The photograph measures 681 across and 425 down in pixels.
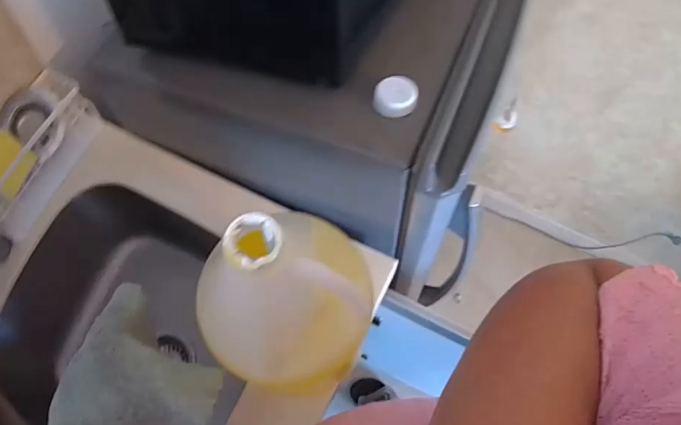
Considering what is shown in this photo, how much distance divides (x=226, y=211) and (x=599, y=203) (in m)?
1.138

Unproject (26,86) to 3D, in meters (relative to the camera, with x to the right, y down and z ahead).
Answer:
(-0.491, -0.191, 0.552)

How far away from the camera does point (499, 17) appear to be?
0.514m

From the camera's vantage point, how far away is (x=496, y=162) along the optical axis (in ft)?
4.487

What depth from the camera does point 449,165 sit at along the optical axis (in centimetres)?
42.3

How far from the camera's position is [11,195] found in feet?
1.666

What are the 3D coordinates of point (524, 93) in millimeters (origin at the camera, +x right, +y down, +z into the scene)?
(466, -304, 1052)

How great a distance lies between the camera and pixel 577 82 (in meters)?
0.931

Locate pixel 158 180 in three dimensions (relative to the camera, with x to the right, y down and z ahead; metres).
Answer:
(-0.248, -0.043, 0.575)

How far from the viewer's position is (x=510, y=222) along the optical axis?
1.457 metres

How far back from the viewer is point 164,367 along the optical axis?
0.326m

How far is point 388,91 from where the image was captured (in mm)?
418

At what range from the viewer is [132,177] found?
1.898ft
